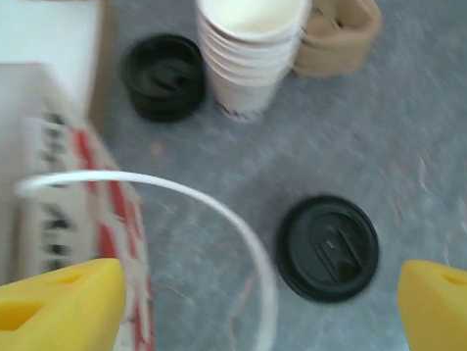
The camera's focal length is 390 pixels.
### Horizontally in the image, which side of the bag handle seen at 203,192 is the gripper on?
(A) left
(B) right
(B) right

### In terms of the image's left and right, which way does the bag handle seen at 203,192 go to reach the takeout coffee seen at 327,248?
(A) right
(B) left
(A) right

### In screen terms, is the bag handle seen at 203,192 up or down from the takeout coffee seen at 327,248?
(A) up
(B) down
(A) up

